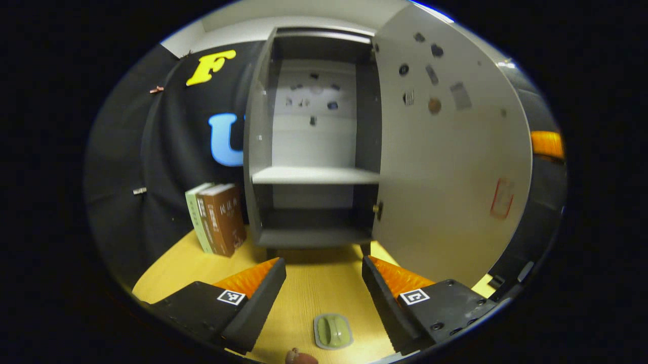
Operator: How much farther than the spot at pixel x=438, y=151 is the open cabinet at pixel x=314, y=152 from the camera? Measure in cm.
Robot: approx. 46.3 cm
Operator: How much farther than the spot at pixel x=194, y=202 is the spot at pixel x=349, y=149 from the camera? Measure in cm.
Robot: approx. 29.7 cm
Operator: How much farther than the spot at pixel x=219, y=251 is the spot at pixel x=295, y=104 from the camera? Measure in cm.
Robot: approx. 18.8 cm
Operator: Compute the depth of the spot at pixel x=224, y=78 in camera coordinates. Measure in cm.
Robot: approx. 60.6 cm
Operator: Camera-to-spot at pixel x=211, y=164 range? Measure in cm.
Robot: approx. 70.9 cm
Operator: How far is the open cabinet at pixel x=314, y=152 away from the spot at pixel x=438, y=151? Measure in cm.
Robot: approx. 52.4 cm
